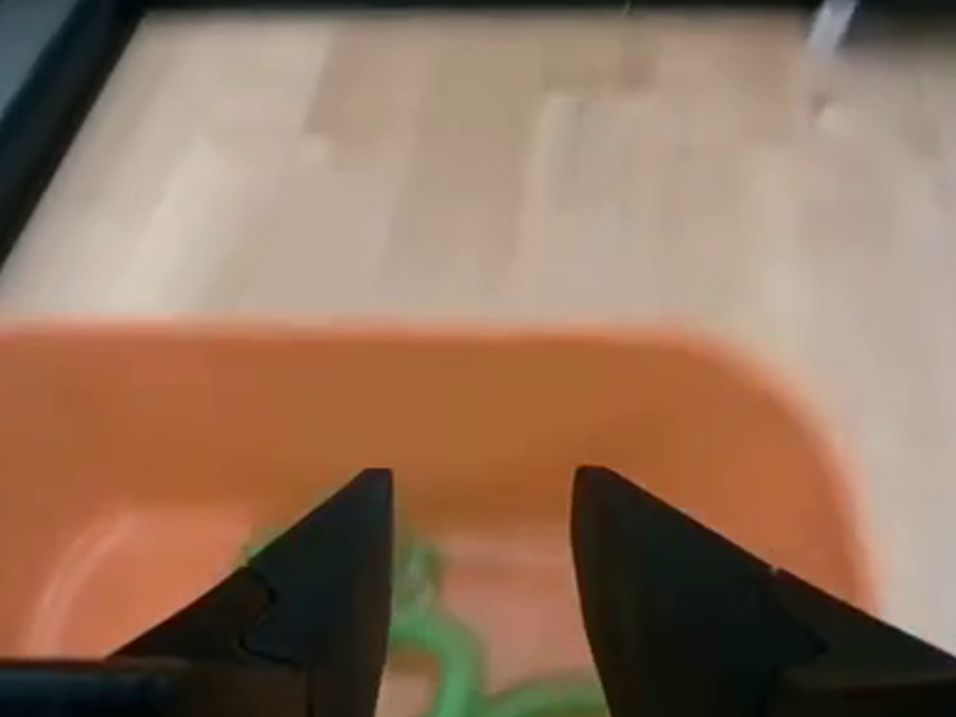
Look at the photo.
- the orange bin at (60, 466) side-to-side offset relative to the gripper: 10.6 cm left
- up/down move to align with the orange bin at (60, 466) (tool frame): 4.3 cm down
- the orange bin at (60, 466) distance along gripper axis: 9.5 cm
